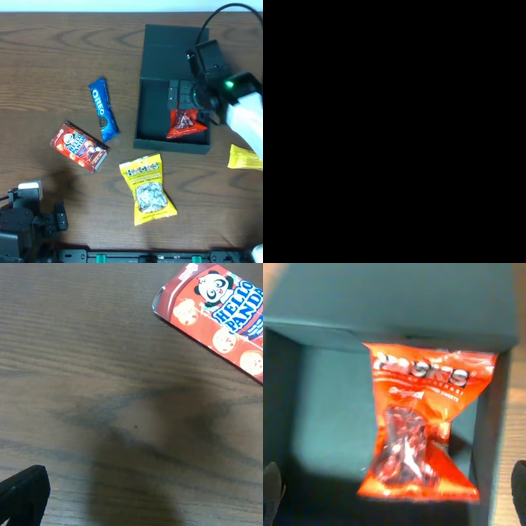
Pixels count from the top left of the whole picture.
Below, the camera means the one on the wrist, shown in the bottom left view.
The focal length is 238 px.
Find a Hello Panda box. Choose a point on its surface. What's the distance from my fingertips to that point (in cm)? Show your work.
Where the fingertips would meet: pixel (153, 479), depth ≈ 9.5 cm
Hello Panda box: pixel (242, 325), depth ≈ 19.8 cm
Ahead = object depth - fingertip depth = 19.8 - 9.5 = 10.3 cm
Right of the fingertips ≈ 7.3 cm
Down from the fingertips ≈ -9.2 cm
Distance = sqrt(ahead^2 + right^2 + down^2) = sqrt(10.3^2 + 7.3^2 + (-9.2)^2) = 15.6 cm
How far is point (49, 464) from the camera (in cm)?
18.9
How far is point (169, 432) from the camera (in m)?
0.202
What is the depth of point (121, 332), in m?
0.236
